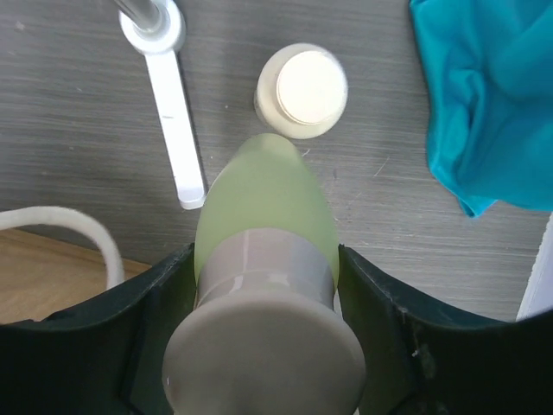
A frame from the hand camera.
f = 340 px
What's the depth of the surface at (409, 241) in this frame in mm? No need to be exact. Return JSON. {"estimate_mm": 428}
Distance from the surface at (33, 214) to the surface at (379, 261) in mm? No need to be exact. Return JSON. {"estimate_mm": 417}
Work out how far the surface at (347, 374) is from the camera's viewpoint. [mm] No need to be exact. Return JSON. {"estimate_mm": 82}
